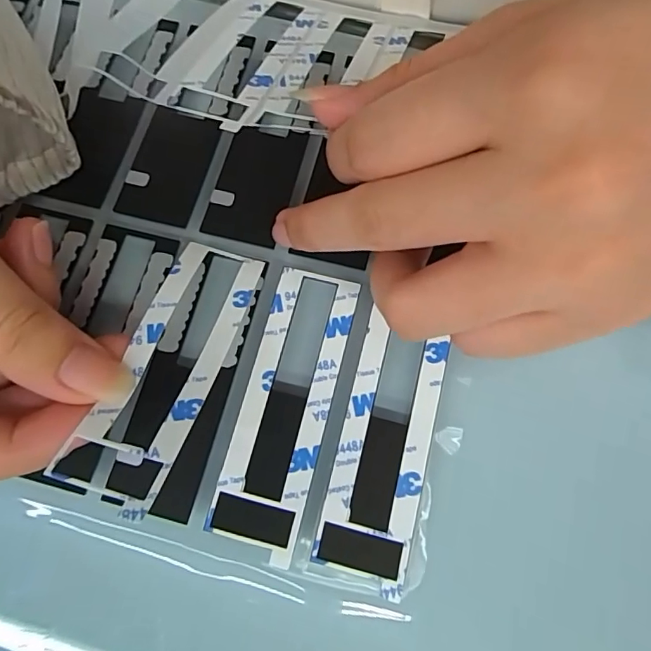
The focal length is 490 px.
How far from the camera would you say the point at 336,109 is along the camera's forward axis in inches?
5.47

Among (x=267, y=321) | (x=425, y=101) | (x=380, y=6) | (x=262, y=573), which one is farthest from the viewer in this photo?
(x=380, y=6)

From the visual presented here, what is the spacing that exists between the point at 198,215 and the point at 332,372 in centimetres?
7.5

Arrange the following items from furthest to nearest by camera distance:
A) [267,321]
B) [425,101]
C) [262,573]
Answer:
[267,321], [262,573], [425,101]

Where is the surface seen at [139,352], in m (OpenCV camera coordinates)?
(-0.054, 0.008, 0.144)

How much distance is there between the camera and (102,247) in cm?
17.3

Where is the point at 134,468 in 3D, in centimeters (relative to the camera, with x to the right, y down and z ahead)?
(-5.9, 4.4, 15.2)

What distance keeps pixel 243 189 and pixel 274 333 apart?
5.6 cm

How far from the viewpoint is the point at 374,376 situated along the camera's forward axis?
16.0 centimetres

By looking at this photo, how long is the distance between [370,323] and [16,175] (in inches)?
5.44

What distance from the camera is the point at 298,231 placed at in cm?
15.1

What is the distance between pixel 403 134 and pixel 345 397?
8.1 cm

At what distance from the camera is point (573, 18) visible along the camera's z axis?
9.2cm

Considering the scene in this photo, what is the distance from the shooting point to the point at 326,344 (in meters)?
0.163

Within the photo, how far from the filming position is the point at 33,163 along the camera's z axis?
7.07 inches

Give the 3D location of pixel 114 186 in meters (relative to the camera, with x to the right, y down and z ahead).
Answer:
(-0.078, -0.051, 0.181)

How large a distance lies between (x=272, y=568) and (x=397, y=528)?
3.8cm

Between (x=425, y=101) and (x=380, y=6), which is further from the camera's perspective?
(x=380, y=6)

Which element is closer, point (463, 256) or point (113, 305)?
point (463, 256)

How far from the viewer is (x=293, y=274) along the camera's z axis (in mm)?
170

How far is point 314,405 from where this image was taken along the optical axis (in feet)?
0.516

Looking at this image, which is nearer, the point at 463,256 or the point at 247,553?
the point at 463,256
